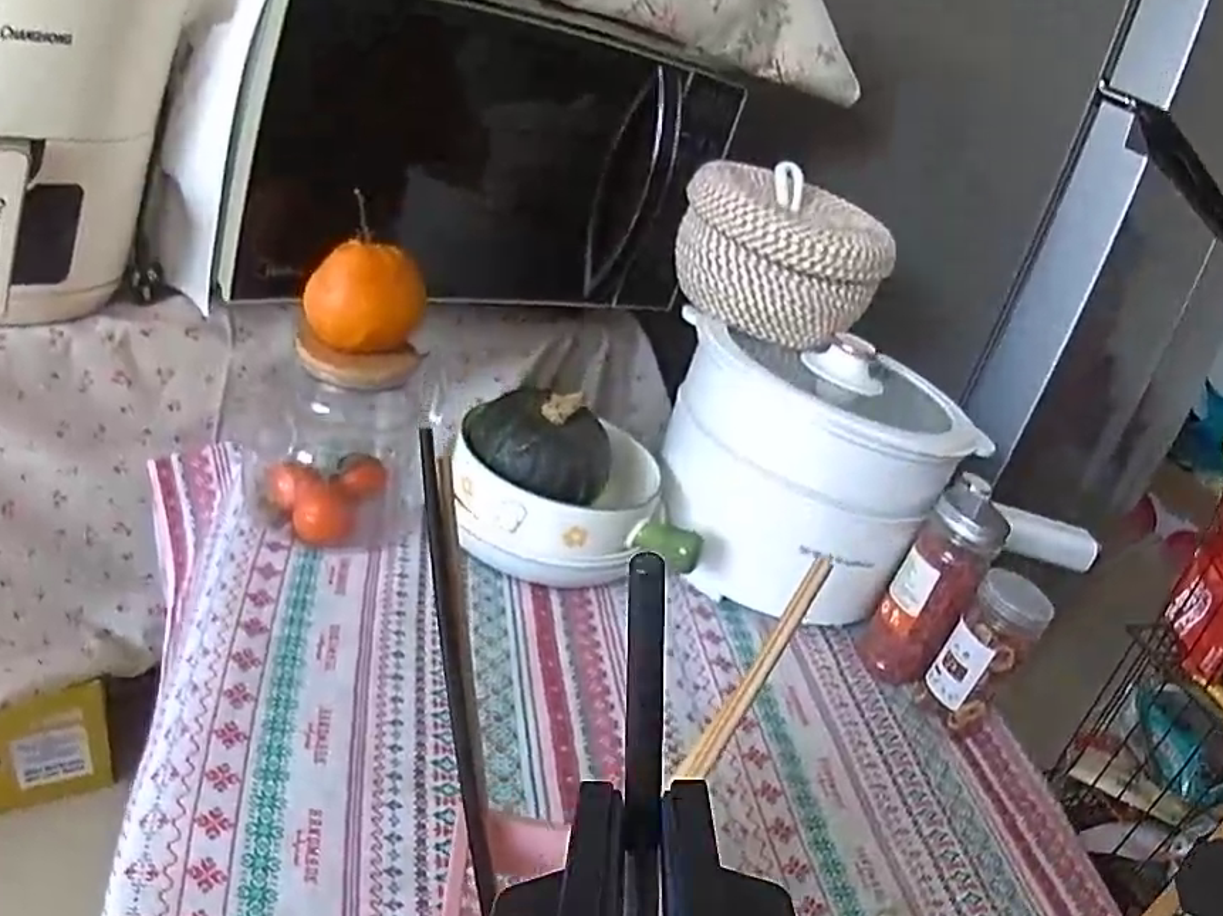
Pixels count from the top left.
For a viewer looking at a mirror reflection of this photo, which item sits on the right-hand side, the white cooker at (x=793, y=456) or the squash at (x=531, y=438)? The squash
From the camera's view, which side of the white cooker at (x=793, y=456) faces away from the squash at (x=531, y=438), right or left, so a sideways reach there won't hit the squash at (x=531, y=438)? Right
